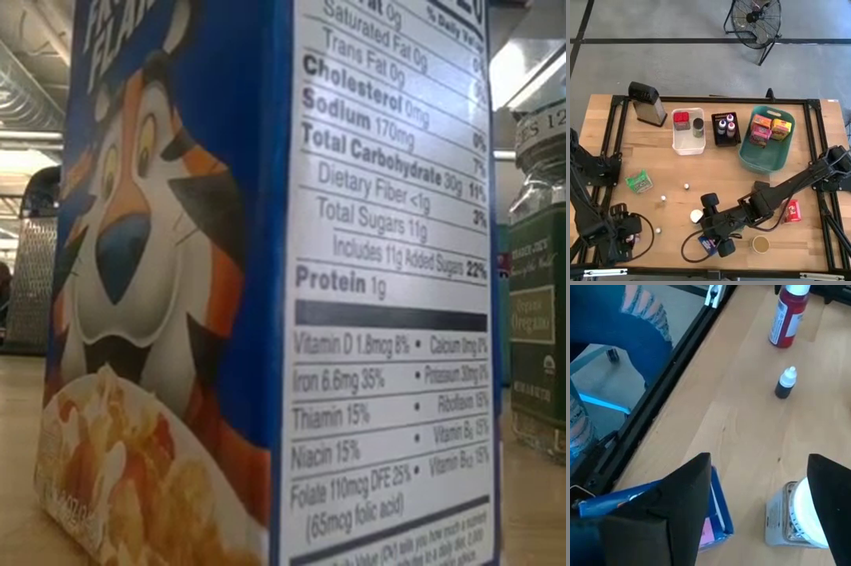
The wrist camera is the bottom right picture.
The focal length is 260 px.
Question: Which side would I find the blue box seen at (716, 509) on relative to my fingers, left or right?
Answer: left

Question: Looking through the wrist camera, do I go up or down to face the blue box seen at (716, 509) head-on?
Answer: down

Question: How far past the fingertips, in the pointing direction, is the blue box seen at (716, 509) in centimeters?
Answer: 1.5 cm

